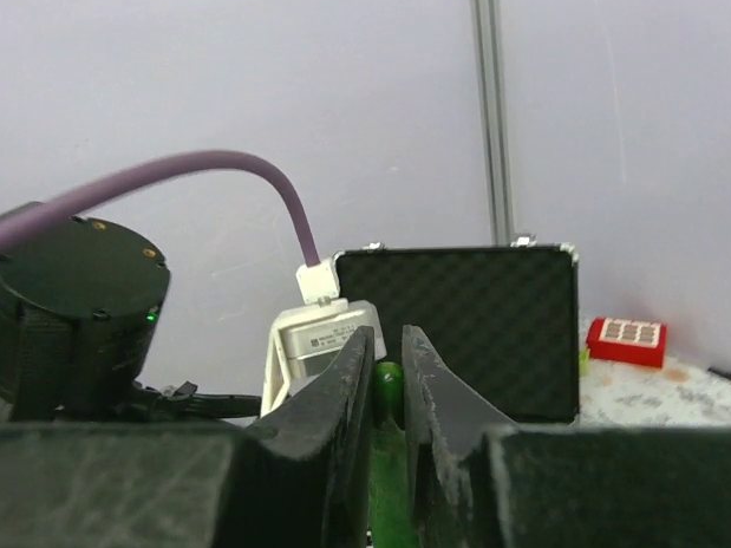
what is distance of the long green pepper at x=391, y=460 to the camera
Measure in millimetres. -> Around 117 mm.
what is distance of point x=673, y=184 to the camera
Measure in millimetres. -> Around 611 mm.
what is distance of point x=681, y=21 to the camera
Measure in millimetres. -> Around 535 mm.
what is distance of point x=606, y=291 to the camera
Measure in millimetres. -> Around 770 mm.
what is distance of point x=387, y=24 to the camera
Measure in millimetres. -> Around 702 mm.
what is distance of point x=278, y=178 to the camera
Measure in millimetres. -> Around 211 mm.
